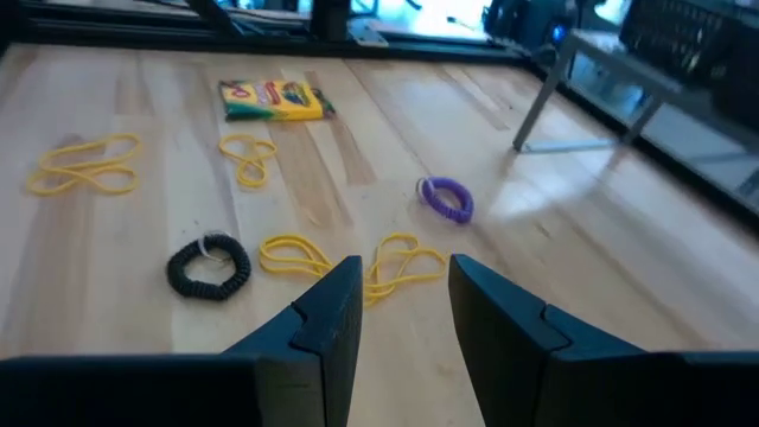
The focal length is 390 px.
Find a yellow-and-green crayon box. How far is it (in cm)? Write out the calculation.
Position in the image: (269, 100)
Edge pixels: (223, 100), (326, 100)
Apparent size = 326 - 223 = 103 px
True size: about 11.5 cm
Depth = focal length * true size / apparent size = 390 * 11.5 / 103 = 43.5 cm
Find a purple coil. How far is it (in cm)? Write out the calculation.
Position in the image: (433, 183)
Edge pixels: (422, 178), (471, 215)
Apparent size = sqrt((471 - 422)^2 + (215 - 178)^2) = 61 px
True size: about 5.5 cm
Depth = focal length * true size / apparent size = 390 * 5.5 / 61 = 35.2 cm
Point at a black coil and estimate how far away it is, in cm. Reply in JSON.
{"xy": [191, 288], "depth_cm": 23.1}
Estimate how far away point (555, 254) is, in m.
0.334
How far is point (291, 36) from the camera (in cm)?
52.6
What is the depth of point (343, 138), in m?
0.400
